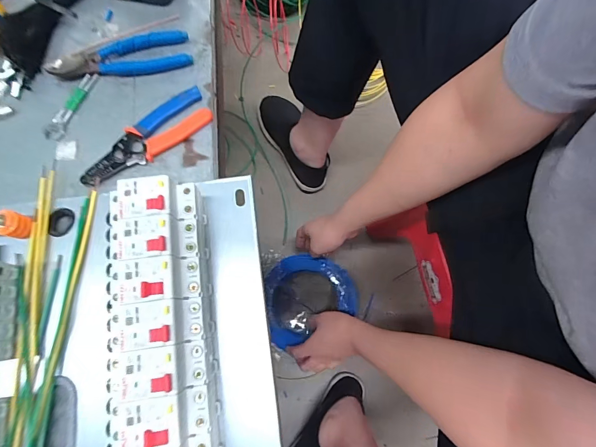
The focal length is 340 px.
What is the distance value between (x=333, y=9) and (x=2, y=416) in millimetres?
599

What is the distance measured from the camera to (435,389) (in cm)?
33.2

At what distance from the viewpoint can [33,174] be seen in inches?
15.25

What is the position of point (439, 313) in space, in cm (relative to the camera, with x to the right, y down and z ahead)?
(23.0, 14.6, 55.6)

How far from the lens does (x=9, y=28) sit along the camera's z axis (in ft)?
1.330

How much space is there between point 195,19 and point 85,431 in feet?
1.583

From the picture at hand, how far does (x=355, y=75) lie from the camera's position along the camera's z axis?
1.856ft

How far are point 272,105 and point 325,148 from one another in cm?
25.1

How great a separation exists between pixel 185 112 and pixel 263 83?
0.604 m

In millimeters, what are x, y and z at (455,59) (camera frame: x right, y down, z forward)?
(229, -238, 495)

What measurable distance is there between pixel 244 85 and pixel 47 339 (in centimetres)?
78.9

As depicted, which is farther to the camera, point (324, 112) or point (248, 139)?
point (248, 139)

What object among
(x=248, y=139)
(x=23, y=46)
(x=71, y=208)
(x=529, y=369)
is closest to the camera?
(x=529, y=369)

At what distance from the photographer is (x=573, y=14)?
0.232 m

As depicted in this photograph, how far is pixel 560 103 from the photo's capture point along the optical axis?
27.0 cm

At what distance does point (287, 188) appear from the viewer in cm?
85.6

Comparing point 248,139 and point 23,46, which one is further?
point 248,139

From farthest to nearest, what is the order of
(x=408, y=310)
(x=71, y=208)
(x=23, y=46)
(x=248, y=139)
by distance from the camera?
(x=248, y=139) > (x=408, y=310) > (x=23, y=46) > (x=71, y=208)

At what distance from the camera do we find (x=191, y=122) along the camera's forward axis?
1.318 ft

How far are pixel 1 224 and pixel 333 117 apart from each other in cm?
51.2

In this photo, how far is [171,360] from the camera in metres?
0.264

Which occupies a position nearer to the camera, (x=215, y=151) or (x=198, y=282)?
(x=198, y=282)

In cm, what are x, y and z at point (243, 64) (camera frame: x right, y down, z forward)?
(-15.5, -45.4, 97.5)
